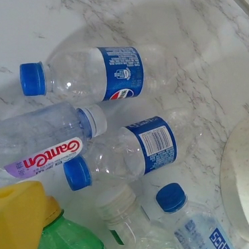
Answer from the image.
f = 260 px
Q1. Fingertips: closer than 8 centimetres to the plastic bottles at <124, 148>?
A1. no

